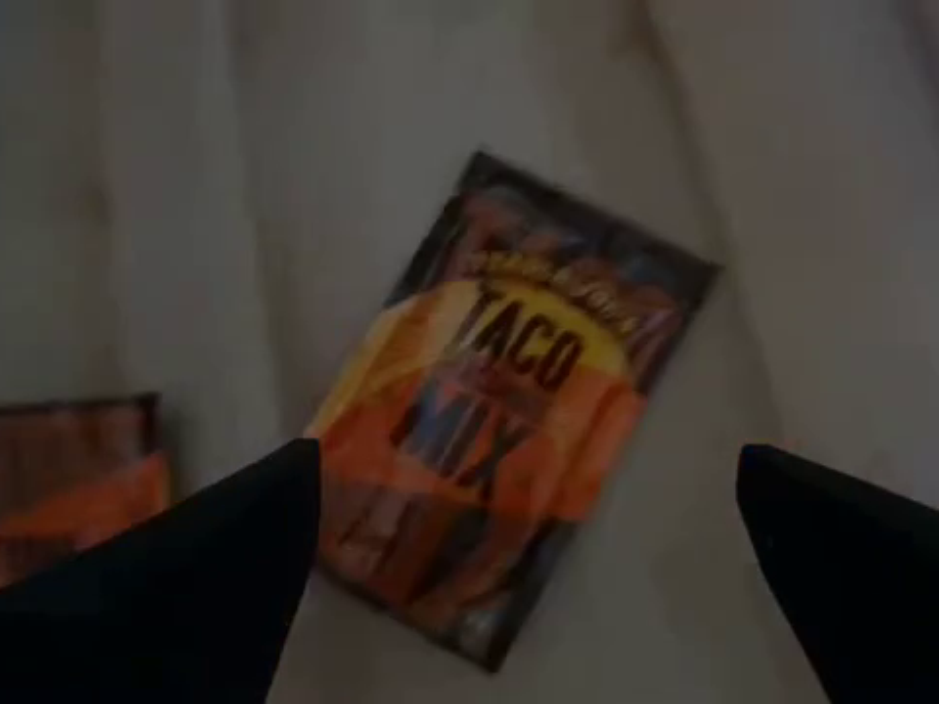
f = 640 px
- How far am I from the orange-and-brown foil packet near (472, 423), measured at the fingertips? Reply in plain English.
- I'd put it at 6.0 cm.
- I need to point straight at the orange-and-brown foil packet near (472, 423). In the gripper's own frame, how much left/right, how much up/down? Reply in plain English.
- Move 1.2 cm to the left and 2.0 cm down.
